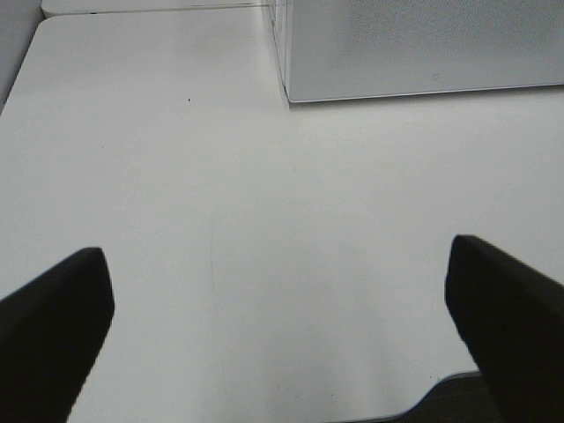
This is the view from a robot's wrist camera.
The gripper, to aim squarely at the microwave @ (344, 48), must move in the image up.
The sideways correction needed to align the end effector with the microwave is 77 mm right.
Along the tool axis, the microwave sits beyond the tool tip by 408 mm.
